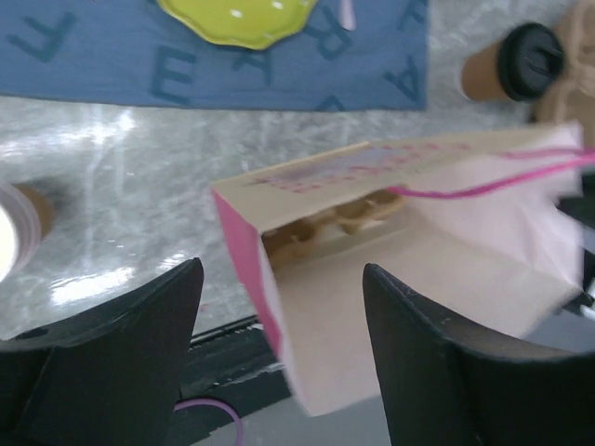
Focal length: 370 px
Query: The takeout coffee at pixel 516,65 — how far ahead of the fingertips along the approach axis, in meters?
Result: Approx. 0.323 m.
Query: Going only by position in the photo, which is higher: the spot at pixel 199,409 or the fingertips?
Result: The fingertips are higher in the photo.
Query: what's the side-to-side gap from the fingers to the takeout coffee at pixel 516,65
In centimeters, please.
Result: About 25.2 cm right.
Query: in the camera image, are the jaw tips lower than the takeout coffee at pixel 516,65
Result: Yes.
